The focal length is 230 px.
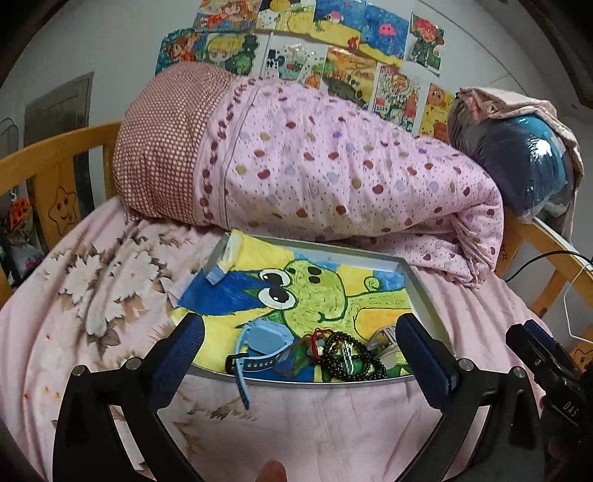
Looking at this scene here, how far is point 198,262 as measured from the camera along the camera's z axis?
339 millimetres

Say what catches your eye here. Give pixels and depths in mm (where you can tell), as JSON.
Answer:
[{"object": "black bead bracelet", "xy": [350, 362]}, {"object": "blue watch", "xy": [261, 339], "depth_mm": 221}, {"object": "red cord", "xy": [315, 334]}]

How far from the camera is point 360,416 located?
7.44 inches

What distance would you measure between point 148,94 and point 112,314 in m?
0.468

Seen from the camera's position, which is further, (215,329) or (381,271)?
(381,271)

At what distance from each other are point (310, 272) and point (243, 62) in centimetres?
98.2

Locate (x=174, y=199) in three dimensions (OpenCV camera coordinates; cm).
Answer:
(-22.7, -9.3, 36.9)

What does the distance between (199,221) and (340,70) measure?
0.964 metres

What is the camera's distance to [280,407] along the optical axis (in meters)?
0.190

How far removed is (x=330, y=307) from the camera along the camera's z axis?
326 mm

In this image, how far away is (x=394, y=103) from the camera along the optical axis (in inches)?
35.71

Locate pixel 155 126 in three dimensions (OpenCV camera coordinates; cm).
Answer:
(-27.3, -23.7, 32.6)

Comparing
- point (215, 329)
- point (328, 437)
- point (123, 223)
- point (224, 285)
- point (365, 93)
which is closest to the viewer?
point (328, 437)

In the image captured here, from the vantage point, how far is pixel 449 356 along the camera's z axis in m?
0.066

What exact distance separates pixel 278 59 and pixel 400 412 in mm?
1200

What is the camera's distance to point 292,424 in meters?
0.176

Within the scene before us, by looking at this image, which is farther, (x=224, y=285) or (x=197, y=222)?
(x=197, y=222)

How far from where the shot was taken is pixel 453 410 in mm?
42
